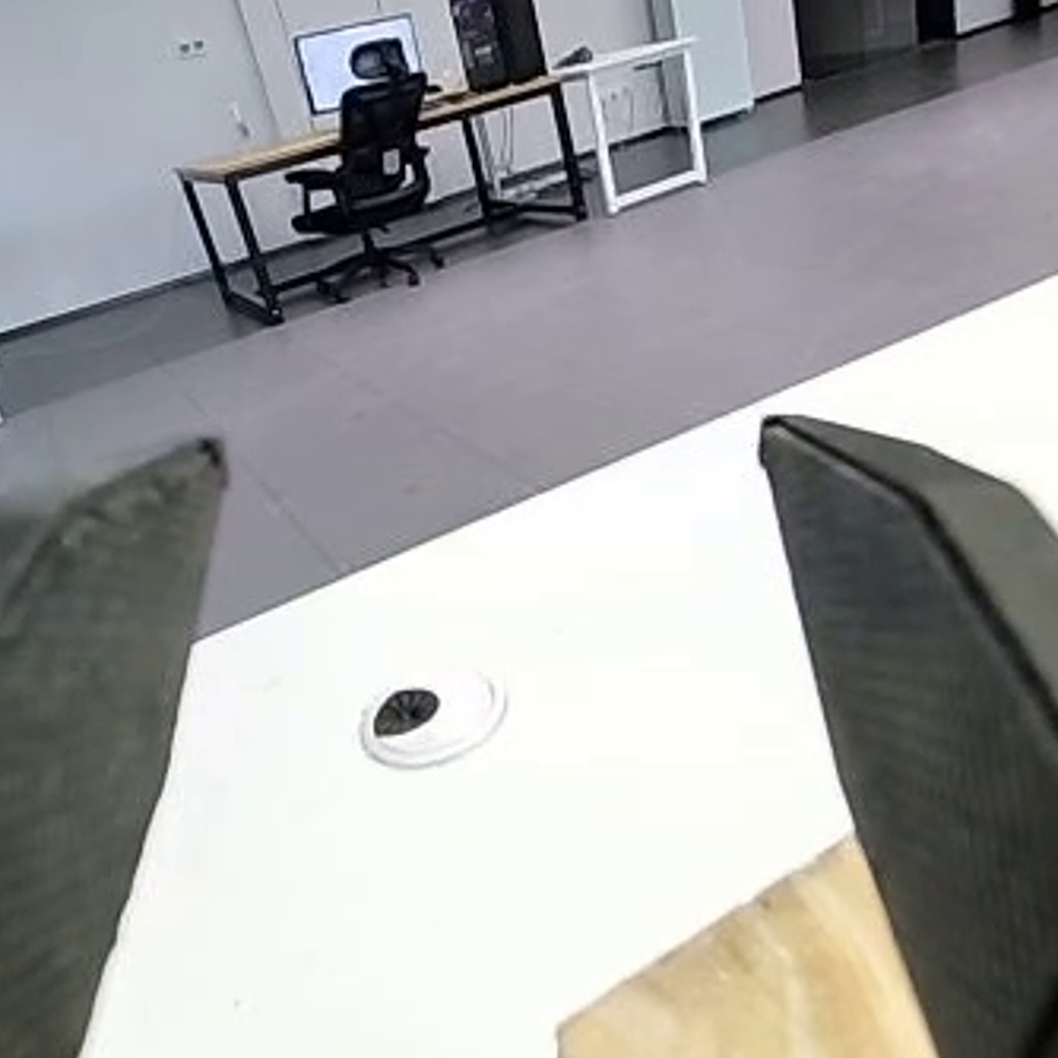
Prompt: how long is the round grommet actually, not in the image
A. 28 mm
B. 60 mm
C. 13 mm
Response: B

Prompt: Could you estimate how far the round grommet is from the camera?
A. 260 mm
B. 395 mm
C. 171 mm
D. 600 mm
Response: B

